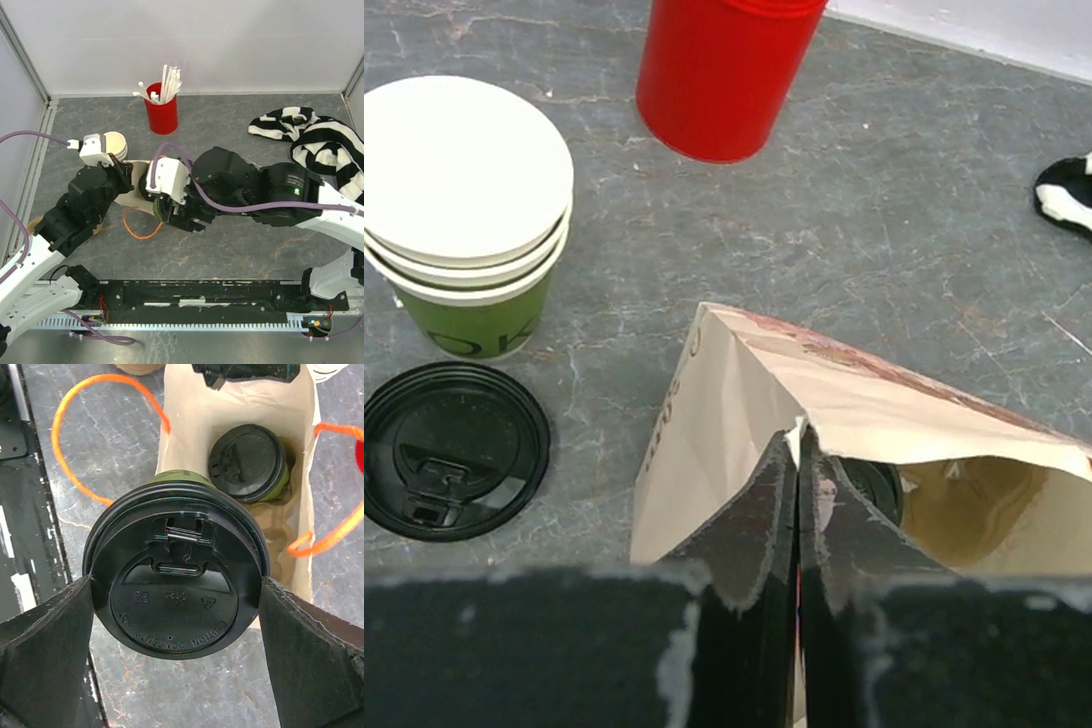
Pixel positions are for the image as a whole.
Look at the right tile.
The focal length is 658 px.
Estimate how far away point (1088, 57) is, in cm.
71.2
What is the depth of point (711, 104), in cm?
43.9
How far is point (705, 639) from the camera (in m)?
0.036
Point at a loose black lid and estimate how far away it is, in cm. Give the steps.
Location: (446, 449)
Edges: (445, 361), (445, 542)
Apparent size = 542 − 361 = 181 px
Actual size ≈ 9.5 cm
Distance = focal length × actual size / apparent size = 658 × 9.5 / 181 = 34.5 cm
